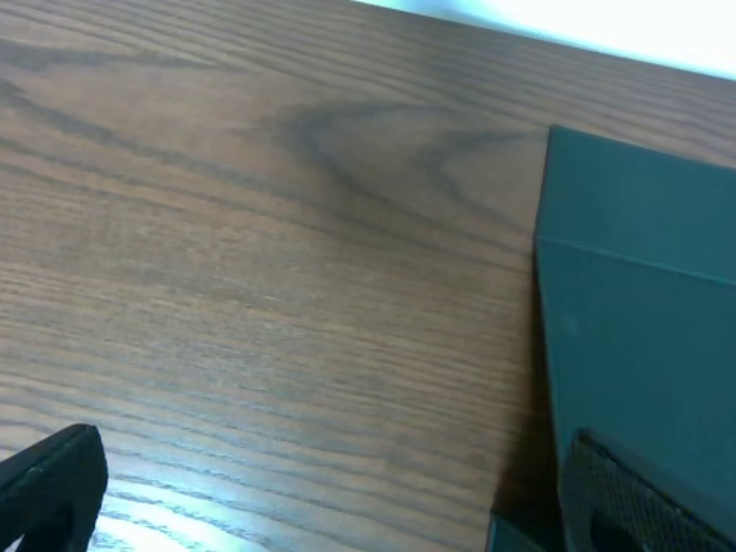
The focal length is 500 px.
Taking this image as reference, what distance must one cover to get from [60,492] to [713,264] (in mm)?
379

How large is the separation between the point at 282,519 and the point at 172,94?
0.262 metres

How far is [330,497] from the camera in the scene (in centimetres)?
27.8

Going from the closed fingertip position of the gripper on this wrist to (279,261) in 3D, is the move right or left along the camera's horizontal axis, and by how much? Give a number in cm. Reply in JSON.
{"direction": "left", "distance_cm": 4.5}

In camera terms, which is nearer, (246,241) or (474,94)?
(246,241)

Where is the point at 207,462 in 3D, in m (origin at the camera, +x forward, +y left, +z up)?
(0.271, 0.090, -0.104)

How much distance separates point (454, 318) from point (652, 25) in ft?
0.798

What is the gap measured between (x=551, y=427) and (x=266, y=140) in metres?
0.245

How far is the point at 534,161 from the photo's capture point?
331 millimetres

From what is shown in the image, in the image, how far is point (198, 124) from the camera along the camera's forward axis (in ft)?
0.989

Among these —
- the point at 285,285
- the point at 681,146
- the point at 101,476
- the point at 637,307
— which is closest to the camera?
the point at 101,476

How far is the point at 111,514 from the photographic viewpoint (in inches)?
10.22

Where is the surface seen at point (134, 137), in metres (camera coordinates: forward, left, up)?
(0.294, 0.144, 0.085)

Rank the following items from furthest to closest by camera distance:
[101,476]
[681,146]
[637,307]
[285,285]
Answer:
1. [681,146]
2. [637,307]
3. [285,285]
4. [101,476]

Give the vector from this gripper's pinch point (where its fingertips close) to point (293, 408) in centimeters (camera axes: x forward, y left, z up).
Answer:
(18.8, 3.5, -4.2)

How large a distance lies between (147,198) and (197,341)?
3.58 inches

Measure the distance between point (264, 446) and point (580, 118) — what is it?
0.951ft

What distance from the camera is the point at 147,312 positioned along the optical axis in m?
0.279

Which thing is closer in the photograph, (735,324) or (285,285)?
(285,285)

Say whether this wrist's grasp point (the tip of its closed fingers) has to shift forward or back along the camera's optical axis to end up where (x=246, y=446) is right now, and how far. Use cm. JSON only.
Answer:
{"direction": "forward", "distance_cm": 18.1}

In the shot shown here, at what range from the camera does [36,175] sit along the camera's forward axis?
281mm

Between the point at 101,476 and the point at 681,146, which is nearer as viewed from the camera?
the point at 101,476

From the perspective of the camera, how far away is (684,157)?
1.140 feet

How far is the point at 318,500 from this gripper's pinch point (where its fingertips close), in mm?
205

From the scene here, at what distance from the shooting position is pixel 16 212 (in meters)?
0.276

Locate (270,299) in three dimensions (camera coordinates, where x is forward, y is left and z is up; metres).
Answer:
(0.291, 0.058, -0.014)

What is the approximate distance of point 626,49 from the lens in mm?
358
